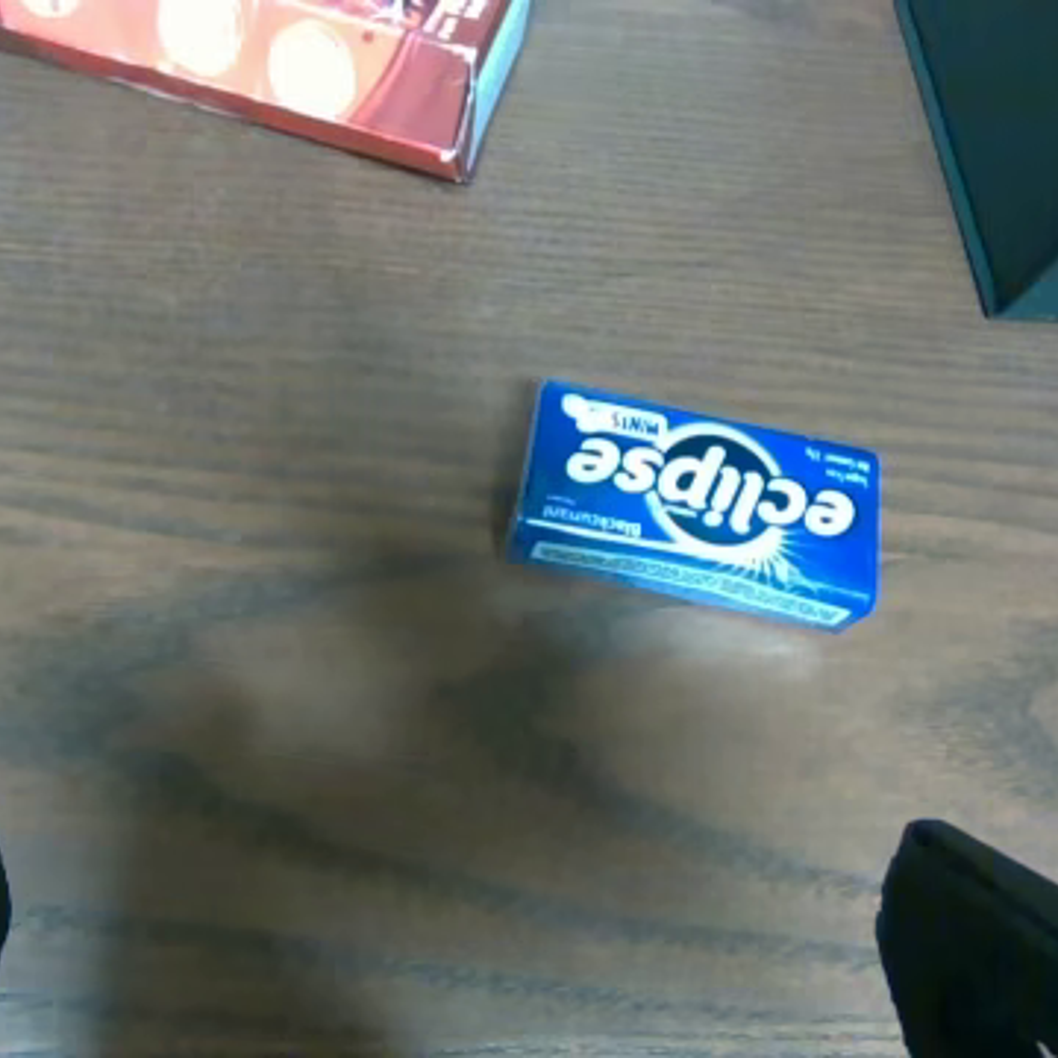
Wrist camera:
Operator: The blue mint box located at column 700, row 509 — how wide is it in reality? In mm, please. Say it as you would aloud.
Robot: Thirty-nine millimetres
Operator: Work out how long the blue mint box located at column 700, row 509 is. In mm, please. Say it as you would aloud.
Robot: Seventy-five millimetres
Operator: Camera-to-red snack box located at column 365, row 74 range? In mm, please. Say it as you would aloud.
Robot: Two hundred twenty-seven millimetres
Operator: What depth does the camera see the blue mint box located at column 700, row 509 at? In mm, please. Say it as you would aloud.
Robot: One hundred ninety-eight millimetres
